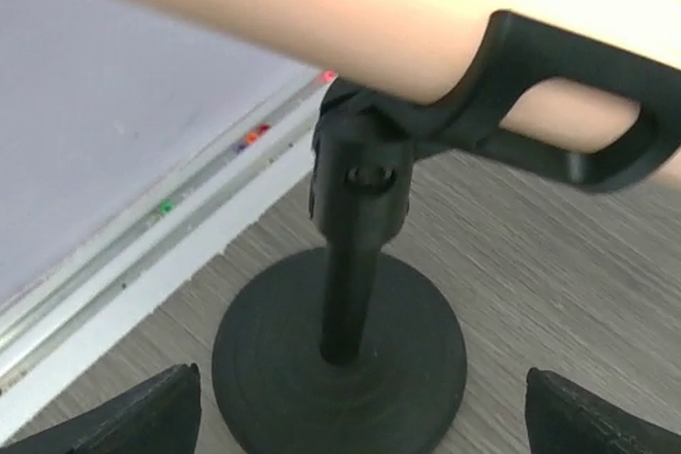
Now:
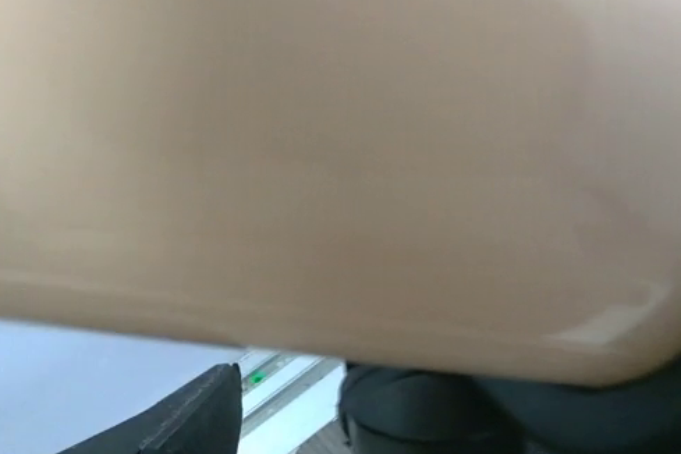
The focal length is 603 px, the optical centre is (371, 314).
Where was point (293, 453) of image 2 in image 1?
[222, 251]
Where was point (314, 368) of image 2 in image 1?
[222, 183]
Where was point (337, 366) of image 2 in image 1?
[243, 180]
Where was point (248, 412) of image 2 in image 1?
[170, 223]
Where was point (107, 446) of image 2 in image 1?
on the gripper
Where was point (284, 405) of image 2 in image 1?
[202, 214]
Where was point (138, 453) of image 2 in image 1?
on the gripper
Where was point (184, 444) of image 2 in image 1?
on the gripper
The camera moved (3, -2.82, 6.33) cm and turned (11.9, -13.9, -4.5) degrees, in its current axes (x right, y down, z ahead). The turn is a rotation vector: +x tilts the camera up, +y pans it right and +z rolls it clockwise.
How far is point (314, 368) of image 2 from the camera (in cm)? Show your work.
Same point in image 1: (222, 183)
Lens distortion: small
Without the rotation = (222, 183) rotated by (-11.9, 13.9, 4.5) degrees = (379, 307)
Disparity in x = 379 - 314 = 65 px
Pixels from centre = 379 - 371 = 8 px
Depth = (focal length × move right - pixels from centre × move ahead) / disparity = (603 × 3 - 8 × 6.33) / 65 = (1809 - 50.64) / 65 = 1758.36 / 65 = 27.1 cm
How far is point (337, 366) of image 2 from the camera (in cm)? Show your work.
Same point in image 1: (243, 180)
Lens distortion: small
Without the rotation = (243, 180) rotated by (-11.9, 13.9, 4.5) degrees = (398, 306)
Disparity in x = 398 - 337 = 61 px
Pixels from centre = 398 - 371 = 27 px
Depth = (focal length × move right - pixels from centre × move ahead) / disparity = (603 × 3 - 27 × 6.33) / 61 = (1809 - 170.91) / 61 = 1638.09 / 61 = 26.9 cm
